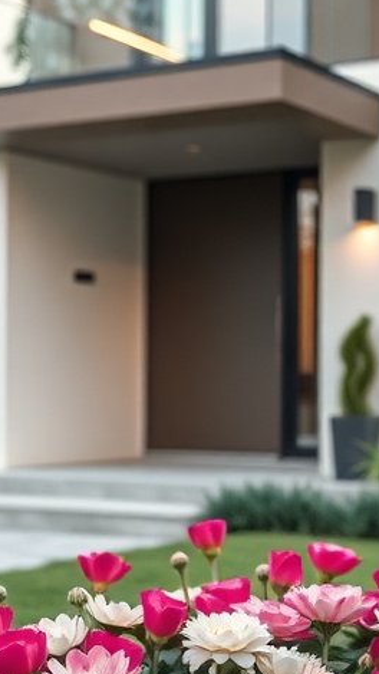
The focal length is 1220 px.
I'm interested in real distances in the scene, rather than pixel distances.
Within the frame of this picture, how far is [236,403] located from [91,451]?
1.56 metres

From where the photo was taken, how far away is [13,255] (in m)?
11.5

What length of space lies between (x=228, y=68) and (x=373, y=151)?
186 cm

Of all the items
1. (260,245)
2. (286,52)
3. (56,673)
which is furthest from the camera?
(260,245)

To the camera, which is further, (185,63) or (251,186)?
(251,186)

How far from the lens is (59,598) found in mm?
5353

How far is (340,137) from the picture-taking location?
10344mm

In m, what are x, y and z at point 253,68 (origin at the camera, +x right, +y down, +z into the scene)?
(0.47, -1.94, 8.96)

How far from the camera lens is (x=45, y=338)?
11782 millimetres

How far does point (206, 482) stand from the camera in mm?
9640

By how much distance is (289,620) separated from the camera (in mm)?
2146

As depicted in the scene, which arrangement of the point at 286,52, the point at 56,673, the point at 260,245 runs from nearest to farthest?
the point at 56,673 < the point at 286,52 < the point at 260,245

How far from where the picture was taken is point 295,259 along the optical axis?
39.5 ft

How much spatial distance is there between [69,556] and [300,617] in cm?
534

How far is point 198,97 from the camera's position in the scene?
9243mm

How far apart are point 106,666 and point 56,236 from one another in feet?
33.5

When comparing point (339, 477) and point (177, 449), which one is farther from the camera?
point (177, 449)

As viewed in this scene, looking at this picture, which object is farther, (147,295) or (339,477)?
(147,295)

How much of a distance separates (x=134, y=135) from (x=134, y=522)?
342cm

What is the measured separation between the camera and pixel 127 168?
1239 cm

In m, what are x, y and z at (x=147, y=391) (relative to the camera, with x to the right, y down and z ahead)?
(-0.45, 0.59, 13.09)

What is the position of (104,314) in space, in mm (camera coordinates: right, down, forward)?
(-876, -230, 12606)

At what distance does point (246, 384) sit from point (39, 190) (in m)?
2.83
